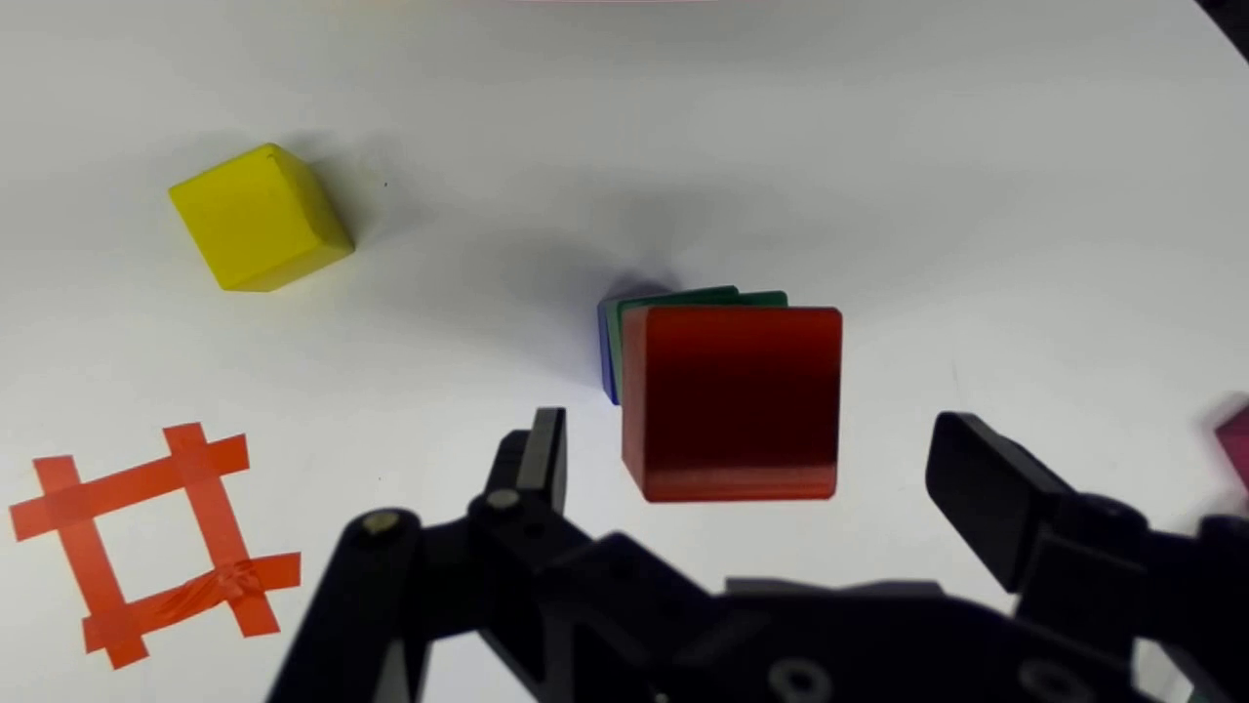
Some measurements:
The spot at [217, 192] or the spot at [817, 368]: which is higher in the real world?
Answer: The spot at [817, 368]
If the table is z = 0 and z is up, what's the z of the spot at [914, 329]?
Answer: Approx. 0.0 inches
